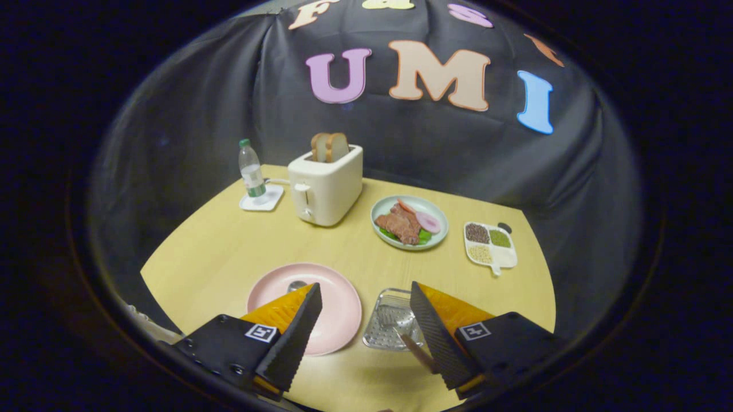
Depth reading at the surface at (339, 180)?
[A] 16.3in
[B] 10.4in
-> [A]
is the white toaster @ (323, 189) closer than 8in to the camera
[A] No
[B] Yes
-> [A]
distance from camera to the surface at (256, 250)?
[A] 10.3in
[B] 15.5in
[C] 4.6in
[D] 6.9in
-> [B]
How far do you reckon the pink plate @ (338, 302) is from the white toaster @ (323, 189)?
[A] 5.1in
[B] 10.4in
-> [B]
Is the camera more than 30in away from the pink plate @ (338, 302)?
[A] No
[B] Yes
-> [A]
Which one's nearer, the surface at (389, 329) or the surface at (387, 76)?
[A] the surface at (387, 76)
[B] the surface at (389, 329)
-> [B]
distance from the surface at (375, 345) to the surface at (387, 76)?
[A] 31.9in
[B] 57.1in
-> [A]
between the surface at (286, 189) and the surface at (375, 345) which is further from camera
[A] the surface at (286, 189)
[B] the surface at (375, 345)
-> [A]
